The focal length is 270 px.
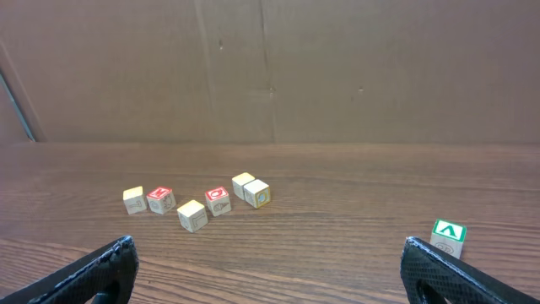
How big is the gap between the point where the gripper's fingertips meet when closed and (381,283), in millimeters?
252

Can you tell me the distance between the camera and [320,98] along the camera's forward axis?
0.59 m

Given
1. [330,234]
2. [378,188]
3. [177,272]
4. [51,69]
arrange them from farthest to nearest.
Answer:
[51,69], [378,188], [330,234], [177,272]

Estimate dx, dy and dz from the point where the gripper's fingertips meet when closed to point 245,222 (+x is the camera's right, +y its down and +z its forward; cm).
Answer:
(-3.3, 7.1, 30.9)

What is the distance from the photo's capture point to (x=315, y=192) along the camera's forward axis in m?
0.45

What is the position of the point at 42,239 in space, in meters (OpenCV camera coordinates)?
(-0.345, 0.136, 0.416)

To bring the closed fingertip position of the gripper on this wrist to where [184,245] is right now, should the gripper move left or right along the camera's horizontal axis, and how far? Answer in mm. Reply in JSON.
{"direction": "left", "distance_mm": 114}

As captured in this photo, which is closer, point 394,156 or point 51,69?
point 394,156

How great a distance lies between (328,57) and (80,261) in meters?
0.55

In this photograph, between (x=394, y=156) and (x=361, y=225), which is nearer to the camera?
(x=361, y=225)

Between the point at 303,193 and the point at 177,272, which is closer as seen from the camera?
the point at 177,272

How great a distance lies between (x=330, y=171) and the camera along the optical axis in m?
0.51

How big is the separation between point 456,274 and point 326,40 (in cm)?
53.7

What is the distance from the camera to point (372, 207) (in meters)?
0.41

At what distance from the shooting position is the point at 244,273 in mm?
320

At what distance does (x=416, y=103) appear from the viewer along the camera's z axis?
0.55 metres

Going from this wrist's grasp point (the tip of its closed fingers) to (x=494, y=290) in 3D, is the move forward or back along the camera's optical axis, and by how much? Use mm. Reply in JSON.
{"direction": "back", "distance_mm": 35}

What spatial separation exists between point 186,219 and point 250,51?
0.38 meters

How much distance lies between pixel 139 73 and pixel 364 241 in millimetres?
639

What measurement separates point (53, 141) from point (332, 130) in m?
0.87

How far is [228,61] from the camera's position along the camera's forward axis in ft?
2.00

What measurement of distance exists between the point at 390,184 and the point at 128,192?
0.44 m

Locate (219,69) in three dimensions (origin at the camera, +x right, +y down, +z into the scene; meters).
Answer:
(-0.109, -0.184, 0.622)

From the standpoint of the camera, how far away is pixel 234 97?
64.1 centimetres

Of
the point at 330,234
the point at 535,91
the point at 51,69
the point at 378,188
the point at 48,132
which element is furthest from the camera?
the point at 48,132

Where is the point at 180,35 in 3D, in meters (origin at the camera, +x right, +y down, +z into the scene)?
(-0.196, -0.260, 0.612)

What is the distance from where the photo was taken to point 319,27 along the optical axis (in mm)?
532
